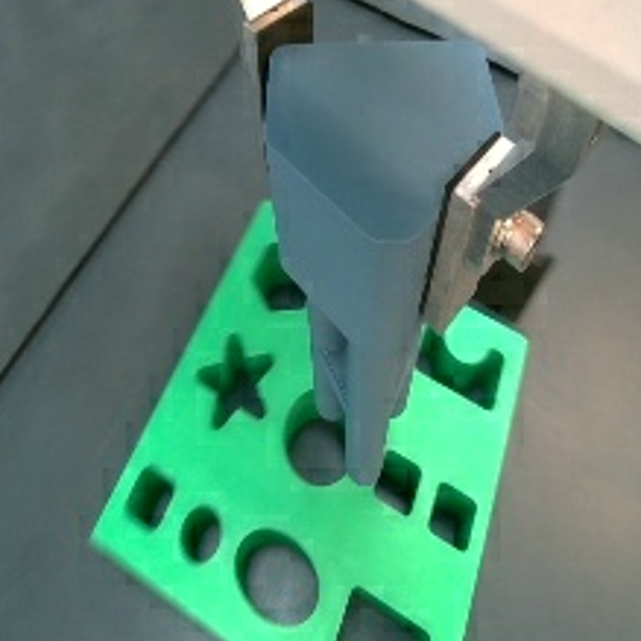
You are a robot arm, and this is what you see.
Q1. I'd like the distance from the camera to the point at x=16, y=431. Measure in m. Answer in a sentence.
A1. The camera is separated from the point at x=16, y=431 by 0.369m.

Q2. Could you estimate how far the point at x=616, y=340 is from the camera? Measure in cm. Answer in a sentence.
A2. Looking through the camera, the point at x=616, y=340 is about 39.8cm away.

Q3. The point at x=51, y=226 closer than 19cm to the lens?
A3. nope

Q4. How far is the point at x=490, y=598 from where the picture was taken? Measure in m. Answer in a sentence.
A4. From the viewpoint of this photo, the point at x=490, y=598 is 0.326m away.

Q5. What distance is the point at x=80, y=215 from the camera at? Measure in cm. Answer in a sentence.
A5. Relative to the camera, the point at x=80, y=215 sits at a depth of 41.7cm.

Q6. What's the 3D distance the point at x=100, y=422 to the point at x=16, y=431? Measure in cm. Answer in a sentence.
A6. Measured in 3D, the distance from the point at x=100, y=422 to the point at x=16, y=431 is 6.7cm.

